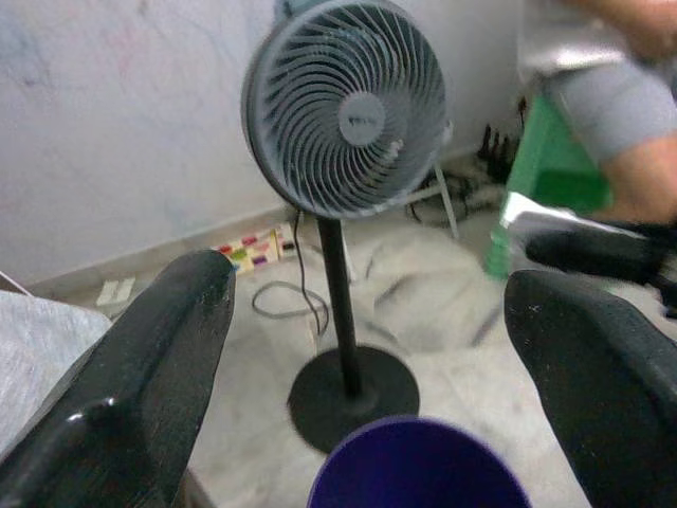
Q: Please report the distance between the lens and the spot at pixel (221, 332).
[A] 9cm [B] 6cm [C] 4cm [D] 3cm
A: [A] 9cm
Q: What's the z-distance of the spot at pixel (311, 304) from the camera?
[A] 262cm [B] 561cm [C] 122cm
A: [C] 122cm
Q: How far back from the lens is the spot at pixel (387, 301)?
[A] 121cm [B] 67cm
A: [A] 121cm
Q: Depth to the spot at pixel (366, 148), please.
[A] 113cm [B] 54cm
A: [B] 54cm
Q: Please compute the straight-line distance between the spot at pixel (221, 332) and the spot at pixel (366, 148).
[A] 47cm [B] 23cm
A: [A] 47cm
Q: Judge whether the spot at pixel (331, 91) lies more than 20cm away from the camera.
[A] Yes [B] No
A: [A] Yes
Q: i need the depth for the spot at pixel (541, 453)
[A] 85cm [B] 159cm [C] 46cm
A: [A] 85cm
